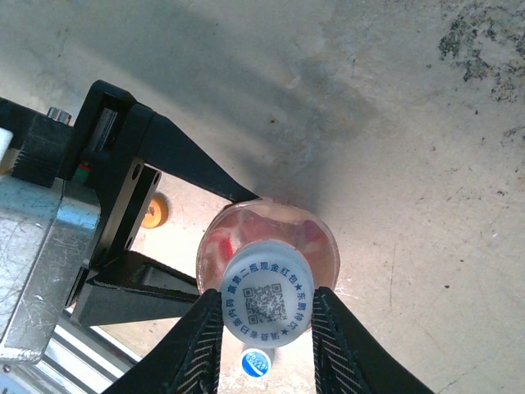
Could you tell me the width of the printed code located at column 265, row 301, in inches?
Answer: 0.4 in
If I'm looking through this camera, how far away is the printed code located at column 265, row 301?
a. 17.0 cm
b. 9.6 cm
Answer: b.
